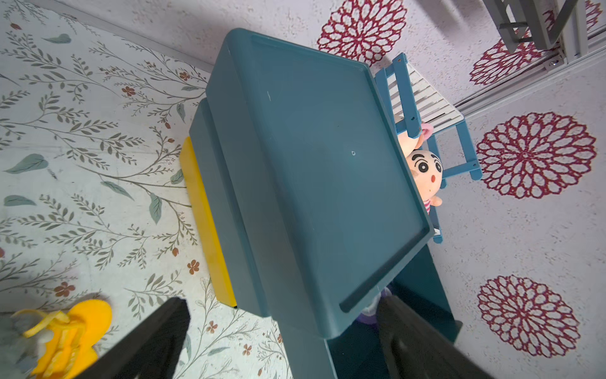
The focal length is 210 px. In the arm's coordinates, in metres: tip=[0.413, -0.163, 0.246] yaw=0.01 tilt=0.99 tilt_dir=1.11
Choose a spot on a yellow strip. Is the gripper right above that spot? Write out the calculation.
Yellow strip: pixel (205, 223)
Where the gripper would land: (186, 287)
Offset right in the image ≈ 0.002 m
Offset up in the image ≈ 0.070 m
Image right, in the arm's axes = (cos(yaw), sin(yaw)) = (cos(0.01), sin(0.01)) = (1.000, 0.010)
Image up, in the arm's axes = (-sin(yaw), cos(yaw)) = (-0.010, 1.000)
Move = offset right × image right + offset up × image up = 0.002 × (1.000, 0.010) + 0.070 × (-0.010, 1.000) = (0.001, 0.070) m
Goal = tip + move = (0.413, -0.163) + (0.001, 0.070) = (0.414, -0.093) m
Length of the move = √(0.001² + 0.070²) = 0.070 m
Lined up (within 0.02 m)? 0.070 ≥ 0.02, so no
